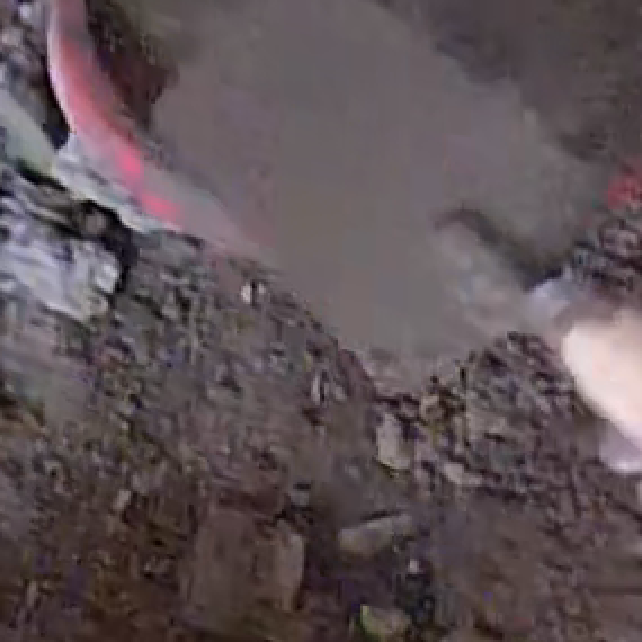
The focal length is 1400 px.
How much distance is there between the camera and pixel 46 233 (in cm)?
61.0

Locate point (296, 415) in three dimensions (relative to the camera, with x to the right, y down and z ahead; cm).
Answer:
(-1.0, 3.9, 58.9)

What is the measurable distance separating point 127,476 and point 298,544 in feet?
0.259

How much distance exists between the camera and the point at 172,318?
2.024 feet

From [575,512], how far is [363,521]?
8.5cm

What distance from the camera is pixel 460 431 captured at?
1.890ft

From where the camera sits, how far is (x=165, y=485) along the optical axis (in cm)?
58.6

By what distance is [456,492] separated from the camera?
56.8cm

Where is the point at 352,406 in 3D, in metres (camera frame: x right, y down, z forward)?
(0.013, 0.036, 0.584)

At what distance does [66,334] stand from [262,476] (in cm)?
11.0

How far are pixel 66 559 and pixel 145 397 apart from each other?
76 millimetres

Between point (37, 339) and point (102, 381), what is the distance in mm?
35

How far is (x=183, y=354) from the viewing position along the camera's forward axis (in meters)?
0.610

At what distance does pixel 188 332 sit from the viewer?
0.614 meters

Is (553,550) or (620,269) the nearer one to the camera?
(553,550)

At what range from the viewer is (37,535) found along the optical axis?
1.913 feet

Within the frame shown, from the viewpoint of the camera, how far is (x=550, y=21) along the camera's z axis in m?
0.650

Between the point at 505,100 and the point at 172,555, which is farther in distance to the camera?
the point at 505,100

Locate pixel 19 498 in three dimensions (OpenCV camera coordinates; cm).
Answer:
(-12.6, 7.4, 59.1)

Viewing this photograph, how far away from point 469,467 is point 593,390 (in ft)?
0.643
